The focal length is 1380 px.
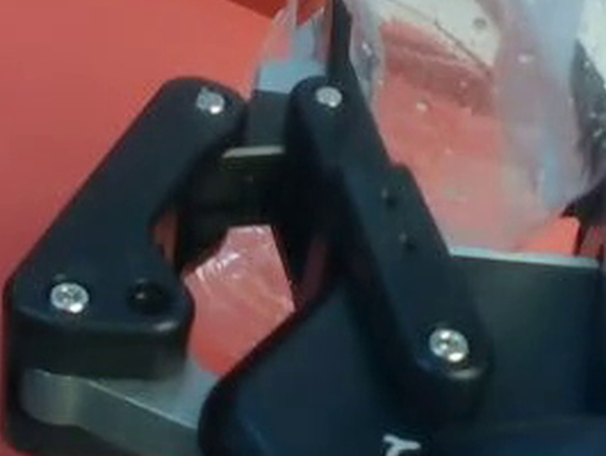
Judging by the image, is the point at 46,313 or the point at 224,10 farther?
the point at 224,10

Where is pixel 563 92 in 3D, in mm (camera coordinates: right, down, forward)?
(36, -19, 193)

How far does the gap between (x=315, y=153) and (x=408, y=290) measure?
0.031 metres

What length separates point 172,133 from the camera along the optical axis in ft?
0.587

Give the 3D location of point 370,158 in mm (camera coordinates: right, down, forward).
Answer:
(8, -8, 168)

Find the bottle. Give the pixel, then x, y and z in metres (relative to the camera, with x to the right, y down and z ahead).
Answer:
(500, 21), at (0.027, -0.029, 0.193)

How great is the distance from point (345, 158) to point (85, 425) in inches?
1.75

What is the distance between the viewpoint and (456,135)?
199mm

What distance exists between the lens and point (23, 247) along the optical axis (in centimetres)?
38.3

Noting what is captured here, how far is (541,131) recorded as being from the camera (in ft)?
0.640

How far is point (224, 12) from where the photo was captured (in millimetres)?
421

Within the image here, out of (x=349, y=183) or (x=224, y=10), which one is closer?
(x=349, y=183)

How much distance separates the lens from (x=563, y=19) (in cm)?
19.1

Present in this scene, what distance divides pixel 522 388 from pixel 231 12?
29.1 cm

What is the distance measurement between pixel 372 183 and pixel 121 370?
37 mm

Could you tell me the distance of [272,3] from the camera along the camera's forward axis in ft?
1.375

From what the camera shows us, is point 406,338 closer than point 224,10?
Yes

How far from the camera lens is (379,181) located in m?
0.164
